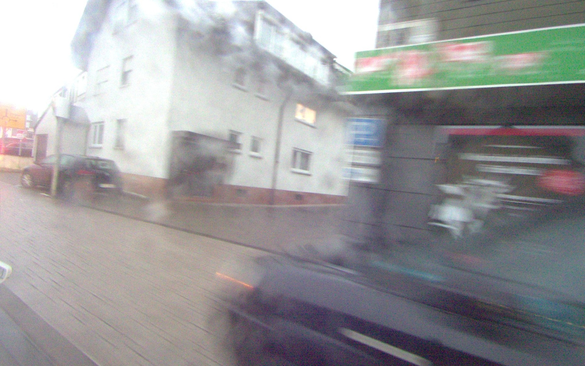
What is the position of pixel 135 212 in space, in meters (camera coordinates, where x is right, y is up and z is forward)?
(-4.63, -0.60, 8.80)

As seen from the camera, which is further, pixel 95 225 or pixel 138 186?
pixel 138 186

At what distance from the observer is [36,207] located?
7.96 m

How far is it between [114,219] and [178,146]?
15.4 feet

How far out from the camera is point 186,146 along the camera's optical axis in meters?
12.0

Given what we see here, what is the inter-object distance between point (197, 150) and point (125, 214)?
15.5 ft

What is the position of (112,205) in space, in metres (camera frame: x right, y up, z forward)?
(-5.74, -0.43, 9.54)

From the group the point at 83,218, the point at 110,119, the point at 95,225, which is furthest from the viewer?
the point at 110,119

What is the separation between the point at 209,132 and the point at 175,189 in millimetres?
2697

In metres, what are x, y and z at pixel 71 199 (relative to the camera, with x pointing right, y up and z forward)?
(-7.28, -0.27, 9.84)

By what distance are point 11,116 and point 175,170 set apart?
552 inches

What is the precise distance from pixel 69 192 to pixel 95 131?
801 cm

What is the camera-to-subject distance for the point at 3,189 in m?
10.7

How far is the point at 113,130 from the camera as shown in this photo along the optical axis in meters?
14.5

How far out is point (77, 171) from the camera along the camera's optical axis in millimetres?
10045

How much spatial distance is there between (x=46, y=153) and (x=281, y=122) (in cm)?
1297

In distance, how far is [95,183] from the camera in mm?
10339

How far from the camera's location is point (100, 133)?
17231 mm

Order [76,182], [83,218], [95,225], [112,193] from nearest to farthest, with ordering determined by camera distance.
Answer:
1. [95,225]
2. [83,218]
3. [76,182]
4. [112,193]

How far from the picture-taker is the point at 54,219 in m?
6.91

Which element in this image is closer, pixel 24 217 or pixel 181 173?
pixel 24 217

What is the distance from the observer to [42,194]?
10.1 metres

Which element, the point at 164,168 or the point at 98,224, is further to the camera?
the point at 164,168
